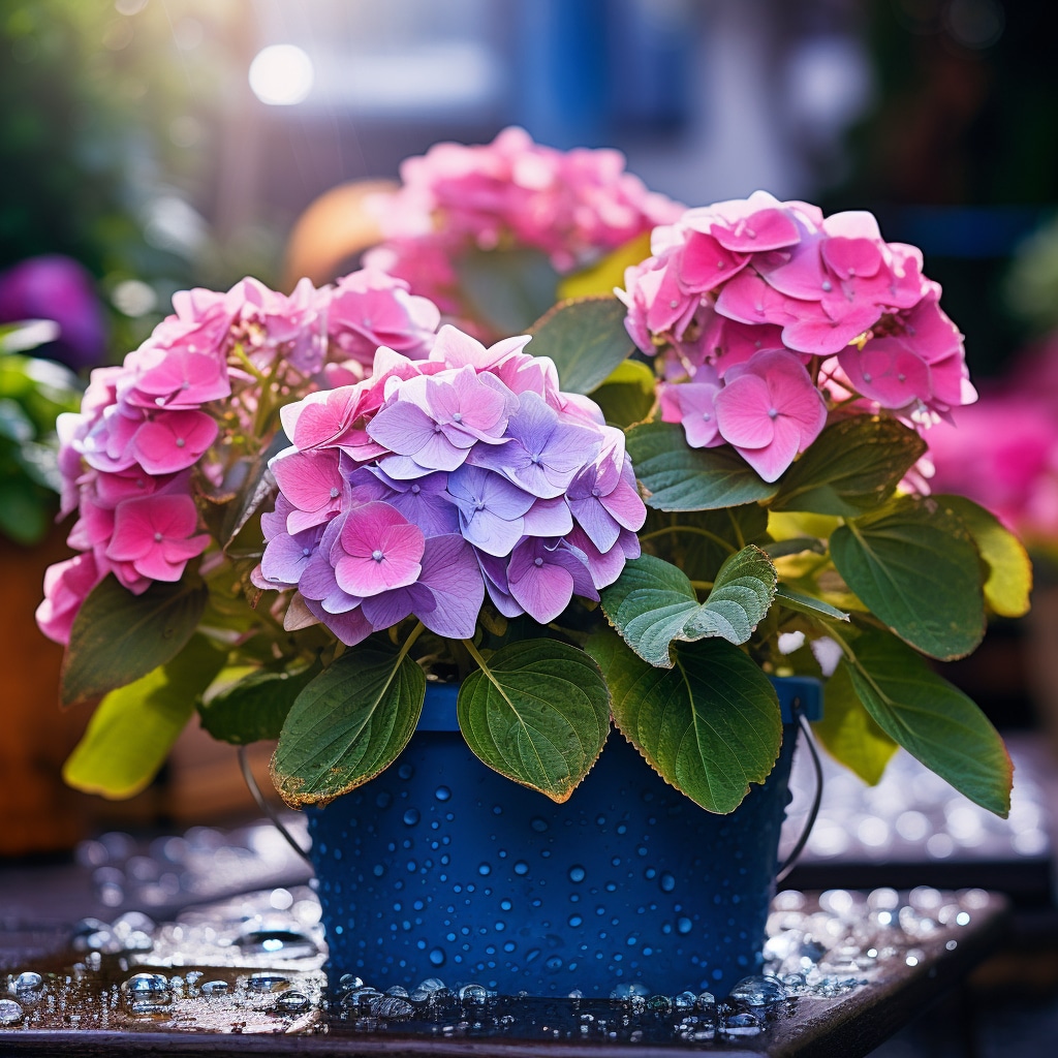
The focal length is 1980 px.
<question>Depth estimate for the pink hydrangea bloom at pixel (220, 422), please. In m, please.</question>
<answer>0.809 metres.</answer>
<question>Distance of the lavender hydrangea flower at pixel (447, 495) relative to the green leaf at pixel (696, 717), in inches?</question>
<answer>4.8 inches.</answer>
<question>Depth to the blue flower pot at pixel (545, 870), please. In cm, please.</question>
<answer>73.8 centimetres.</answer>
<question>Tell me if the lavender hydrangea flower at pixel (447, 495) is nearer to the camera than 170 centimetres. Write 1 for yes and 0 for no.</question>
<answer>1</answer>
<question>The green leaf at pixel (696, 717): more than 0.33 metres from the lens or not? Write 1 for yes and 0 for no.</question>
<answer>1</answer>
